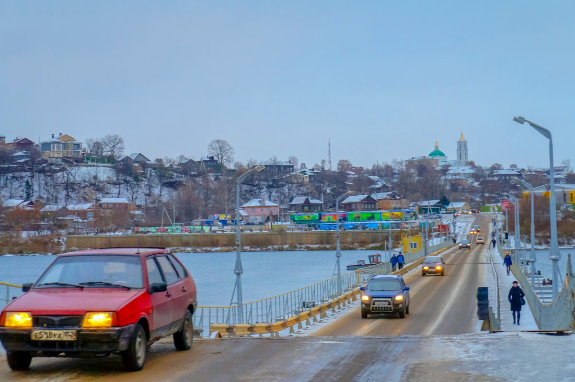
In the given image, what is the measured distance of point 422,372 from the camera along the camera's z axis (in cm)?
765

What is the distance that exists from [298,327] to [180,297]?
41.4ft

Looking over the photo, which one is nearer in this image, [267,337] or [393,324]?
[267,337]

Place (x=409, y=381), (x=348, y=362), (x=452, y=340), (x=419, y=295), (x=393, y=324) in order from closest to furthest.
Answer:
(x=409, y=381), (x=348, y=362), (x=452, y=340), (x=393, y=324), (x=419, y=295)

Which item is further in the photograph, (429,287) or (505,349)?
(429,287)

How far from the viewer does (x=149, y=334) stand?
8.15 meters

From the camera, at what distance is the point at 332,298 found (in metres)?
34.2

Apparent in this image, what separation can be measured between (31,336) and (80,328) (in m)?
0.61

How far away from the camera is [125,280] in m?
8.23

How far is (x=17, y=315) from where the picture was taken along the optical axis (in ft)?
24.2

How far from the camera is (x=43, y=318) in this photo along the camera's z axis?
288 inches

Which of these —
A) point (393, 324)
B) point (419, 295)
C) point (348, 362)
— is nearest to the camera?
point (348, 362)

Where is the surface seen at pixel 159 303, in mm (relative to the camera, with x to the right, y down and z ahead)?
(-1821, 1609, 8500)

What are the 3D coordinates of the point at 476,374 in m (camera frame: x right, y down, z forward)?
(2.33, 2.26, 7.34)

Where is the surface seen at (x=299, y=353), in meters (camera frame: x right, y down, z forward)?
(0.19, 2.54, 9.29)

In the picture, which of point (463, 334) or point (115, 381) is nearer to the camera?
point (115, 381)

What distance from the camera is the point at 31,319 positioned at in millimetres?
7336

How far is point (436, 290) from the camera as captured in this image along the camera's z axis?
38875 millimetres

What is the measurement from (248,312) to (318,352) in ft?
111

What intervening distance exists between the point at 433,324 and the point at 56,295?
1834 centimetres

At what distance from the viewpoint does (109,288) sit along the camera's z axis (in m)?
7.98

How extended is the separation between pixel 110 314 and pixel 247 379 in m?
1.88

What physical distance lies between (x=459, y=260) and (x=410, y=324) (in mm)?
48544
